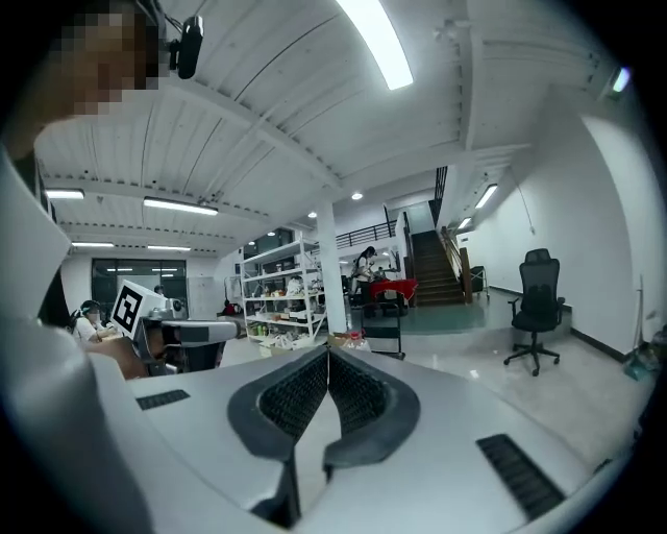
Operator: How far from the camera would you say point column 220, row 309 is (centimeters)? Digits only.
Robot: 528.4
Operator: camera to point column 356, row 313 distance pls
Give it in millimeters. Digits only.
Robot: 4053
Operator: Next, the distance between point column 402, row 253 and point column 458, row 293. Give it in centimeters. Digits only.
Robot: 172.7
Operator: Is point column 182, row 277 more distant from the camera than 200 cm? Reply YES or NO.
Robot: YES
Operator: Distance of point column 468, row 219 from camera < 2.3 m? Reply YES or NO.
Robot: NO
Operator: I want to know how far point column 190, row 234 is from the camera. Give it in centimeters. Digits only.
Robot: 344.2
